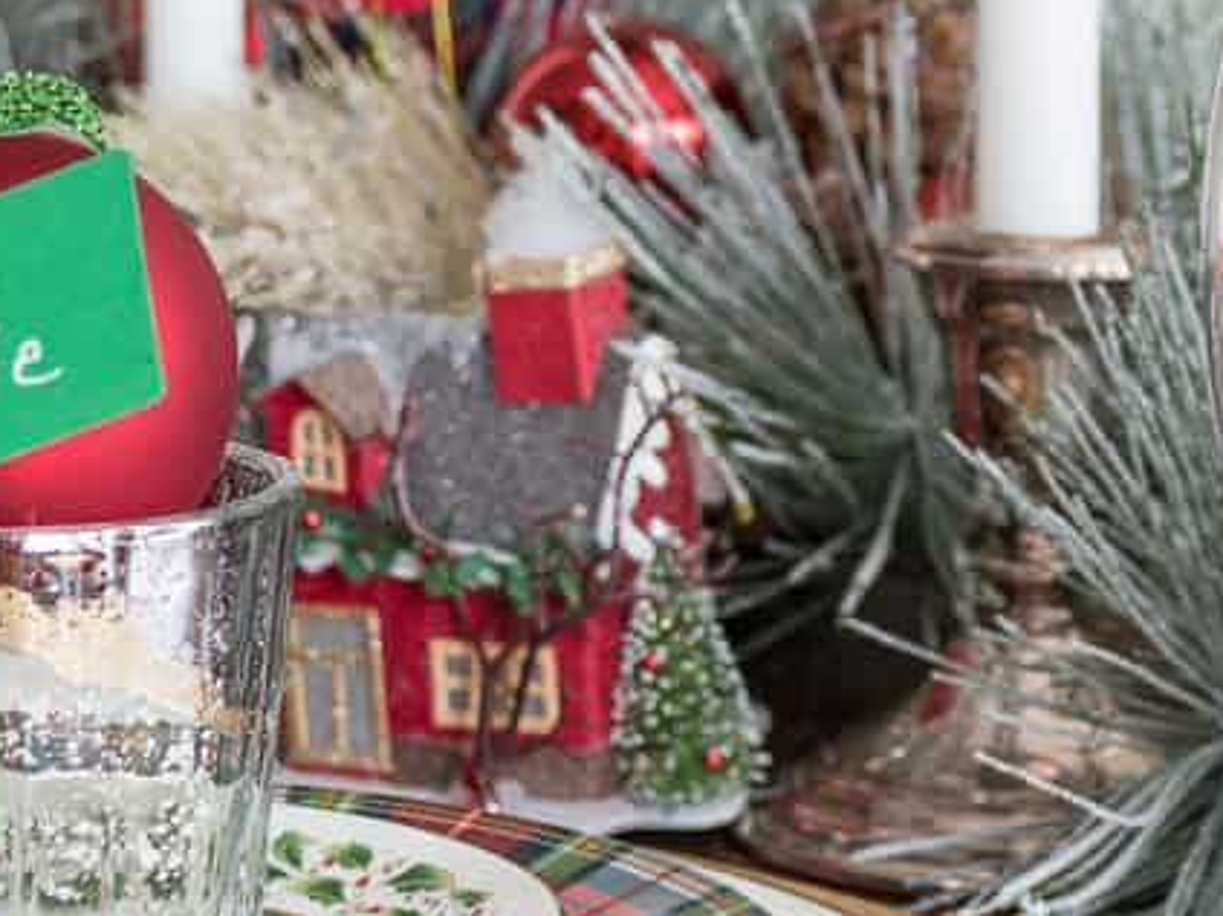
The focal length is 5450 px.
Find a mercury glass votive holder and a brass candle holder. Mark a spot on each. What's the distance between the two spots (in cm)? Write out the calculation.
Mercury glass votive holder: pixel (41, 772), depth ≈ 74.9 cm
Brass candle holder: pixel (1022, 614), depth ≈ 98.6 cm
Offset in the image plane ≈ 14.9 cm
Depth offset = 98.6 - 74.9 = 23.7 cm
Straight-line distance = √(offset in the image plane² + depth offset²) = √(14.9² + 23.7²) = 28.0 cm
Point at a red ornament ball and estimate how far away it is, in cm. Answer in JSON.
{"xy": [91, 458], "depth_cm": 75.9}
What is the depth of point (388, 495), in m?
0.989
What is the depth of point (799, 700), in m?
1.095
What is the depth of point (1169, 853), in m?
0.936
